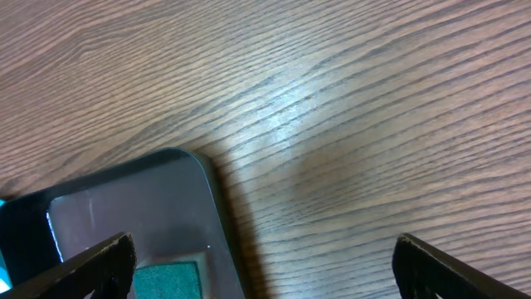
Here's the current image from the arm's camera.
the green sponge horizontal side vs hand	Left.
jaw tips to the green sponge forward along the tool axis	2.9 in.
